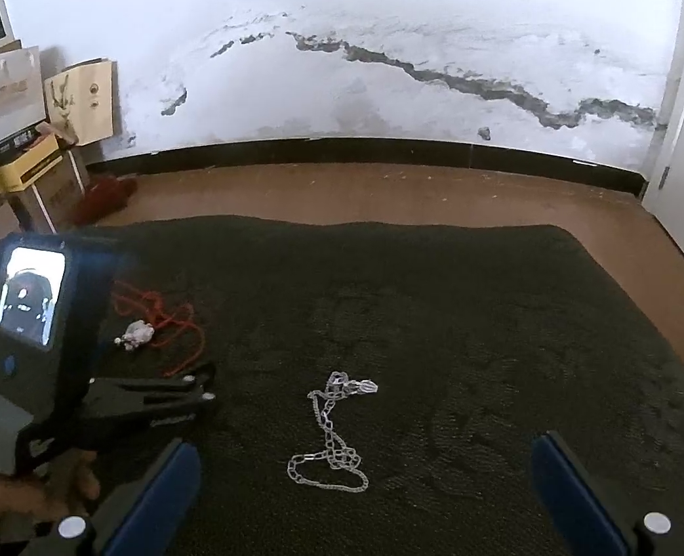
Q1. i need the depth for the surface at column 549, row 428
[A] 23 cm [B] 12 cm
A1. A

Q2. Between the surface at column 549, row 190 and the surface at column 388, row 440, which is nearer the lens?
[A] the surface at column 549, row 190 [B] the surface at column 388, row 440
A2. B

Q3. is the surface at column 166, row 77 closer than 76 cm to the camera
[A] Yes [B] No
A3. B

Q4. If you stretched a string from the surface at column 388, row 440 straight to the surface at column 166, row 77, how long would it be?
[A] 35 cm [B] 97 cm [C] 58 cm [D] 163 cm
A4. D

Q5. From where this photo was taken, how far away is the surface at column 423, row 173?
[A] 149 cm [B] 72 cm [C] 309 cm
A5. A

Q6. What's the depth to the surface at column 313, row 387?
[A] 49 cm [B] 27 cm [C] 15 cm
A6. B

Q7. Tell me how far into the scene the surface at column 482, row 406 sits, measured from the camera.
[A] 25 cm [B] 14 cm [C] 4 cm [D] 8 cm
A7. A

